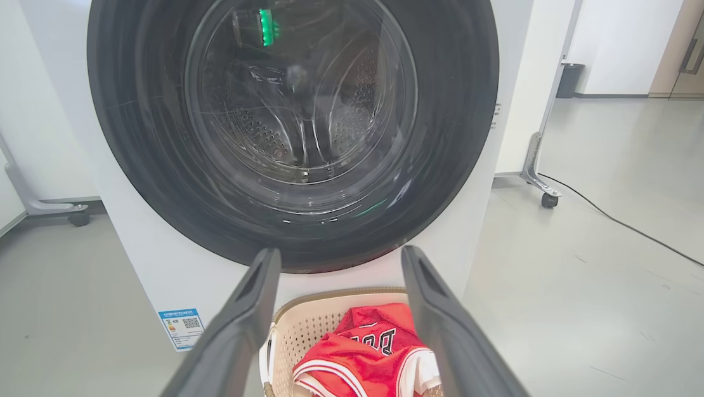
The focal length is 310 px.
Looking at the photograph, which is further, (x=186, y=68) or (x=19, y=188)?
(x=19, y=188)

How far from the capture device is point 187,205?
16.79 inches

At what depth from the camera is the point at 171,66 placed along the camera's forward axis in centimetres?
37.4

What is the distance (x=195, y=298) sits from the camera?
542 mm

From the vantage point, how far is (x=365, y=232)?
462 millimetres

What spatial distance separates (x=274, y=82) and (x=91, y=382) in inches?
21.48

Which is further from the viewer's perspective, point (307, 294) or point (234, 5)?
point (307, 294)

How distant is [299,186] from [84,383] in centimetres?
46.3

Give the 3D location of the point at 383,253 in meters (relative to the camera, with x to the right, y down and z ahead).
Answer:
(0.049, 0.087, 0.479)

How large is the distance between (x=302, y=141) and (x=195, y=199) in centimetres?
18.0

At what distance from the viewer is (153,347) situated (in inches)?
20.17

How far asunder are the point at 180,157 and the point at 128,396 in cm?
38.3

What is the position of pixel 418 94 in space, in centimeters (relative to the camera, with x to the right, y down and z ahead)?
(8.5, -13.3, 41.3)

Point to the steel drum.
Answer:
(259, 138)

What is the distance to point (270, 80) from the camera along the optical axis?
17.48 inches

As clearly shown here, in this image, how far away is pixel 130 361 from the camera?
480 mm

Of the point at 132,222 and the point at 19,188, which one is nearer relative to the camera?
the point at 132,222

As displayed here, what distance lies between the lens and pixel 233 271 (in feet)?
1.701
